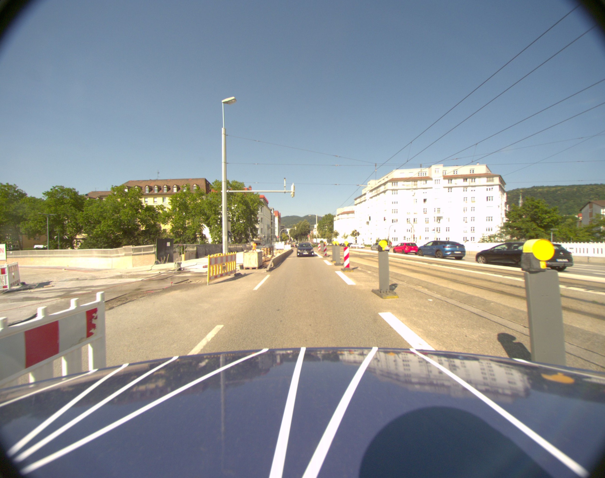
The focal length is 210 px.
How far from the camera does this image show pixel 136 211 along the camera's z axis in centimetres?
5388

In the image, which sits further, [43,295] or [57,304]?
[43,295]

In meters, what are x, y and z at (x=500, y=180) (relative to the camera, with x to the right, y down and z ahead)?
(54.64, -16.98, 59.04)

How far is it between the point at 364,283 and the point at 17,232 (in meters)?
86.6

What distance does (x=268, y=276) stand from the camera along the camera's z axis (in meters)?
10.1

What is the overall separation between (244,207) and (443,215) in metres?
54.2

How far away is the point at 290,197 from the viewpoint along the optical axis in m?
15.9

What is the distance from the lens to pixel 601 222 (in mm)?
38153

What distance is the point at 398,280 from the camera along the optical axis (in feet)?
26.1

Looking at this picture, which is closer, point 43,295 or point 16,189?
point 43,295

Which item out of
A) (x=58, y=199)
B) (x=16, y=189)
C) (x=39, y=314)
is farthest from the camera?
(x=16, y=189)

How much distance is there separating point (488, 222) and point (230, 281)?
2931 inches

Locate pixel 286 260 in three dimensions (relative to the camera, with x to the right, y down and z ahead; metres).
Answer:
(-1.53, 1.67, 18.78)

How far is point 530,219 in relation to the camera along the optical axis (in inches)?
1617

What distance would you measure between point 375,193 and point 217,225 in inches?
2066

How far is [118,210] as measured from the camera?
160ft

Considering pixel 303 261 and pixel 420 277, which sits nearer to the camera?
pixel 420 277

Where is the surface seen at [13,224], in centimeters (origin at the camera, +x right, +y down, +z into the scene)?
(-6922, -405, 5069)

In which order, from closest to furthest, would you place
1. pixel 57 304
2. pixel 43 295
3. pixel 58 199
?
1. pixel 57 304
2. pixel 43 295
3. pixel 58 199

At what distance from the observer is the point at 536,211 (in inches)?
1575

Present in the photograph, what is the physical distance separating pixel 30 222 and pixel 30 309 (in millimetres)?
71692

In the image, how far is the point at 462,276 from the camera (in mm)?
8450

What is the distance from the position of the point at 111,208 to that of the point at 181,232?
16.4 metres
